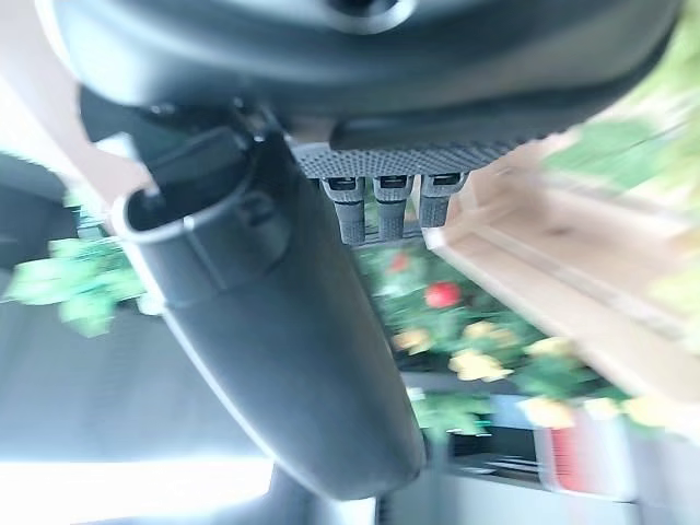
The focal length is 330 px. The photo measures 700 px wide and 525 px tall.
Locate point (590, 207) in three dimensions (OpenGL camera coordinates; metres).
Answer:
(0.254, 0.066, -0.338)

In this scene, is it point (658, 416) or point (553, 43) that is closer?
point (553, 43)

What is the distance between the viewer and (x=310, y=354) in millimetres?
66

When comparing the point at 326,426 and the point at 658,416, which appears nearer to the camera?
the point at 326,426

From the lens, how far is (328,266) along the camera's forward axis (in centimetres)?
6.6

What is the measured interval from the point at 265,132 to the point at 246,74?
12mm

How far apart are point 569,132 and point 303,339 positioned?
369 mm

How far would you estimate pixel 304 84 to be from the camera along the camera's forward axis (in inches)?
1.75

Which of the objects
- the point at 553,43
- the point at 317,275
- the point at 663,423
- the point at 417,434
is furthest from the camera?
the point at 663,423

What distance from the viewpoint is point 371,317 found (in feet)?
0.26

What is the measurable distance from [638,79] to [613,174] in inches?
11.79

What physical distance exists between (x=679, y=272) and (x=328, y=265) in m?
0.36

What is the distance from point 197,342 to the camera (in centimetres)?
6.1

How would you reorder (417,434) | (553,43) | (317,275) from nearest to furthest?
(553,43) < (317,275) < (417,434)

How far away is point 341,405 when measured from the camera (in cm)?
7.3

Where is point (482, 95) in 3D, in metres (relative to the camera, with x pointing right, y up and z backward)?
(0.020, 0.025, -0.046)

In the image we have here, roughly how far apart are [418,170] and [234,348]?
0.06 meters

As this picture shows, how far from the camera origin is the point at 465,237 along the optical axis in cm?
47.6

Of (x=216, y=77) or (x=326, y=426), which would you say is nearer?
(x=216, y=77)

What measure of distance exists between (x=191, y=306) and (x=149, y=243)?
0.042ft

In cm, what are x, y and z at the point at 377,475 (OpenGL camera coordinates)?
(0.9, -5.4, -8.7)

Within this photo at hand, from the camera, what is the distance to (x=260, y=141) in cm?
5.3

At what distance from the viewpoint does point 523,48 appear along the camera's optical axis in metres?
0.04
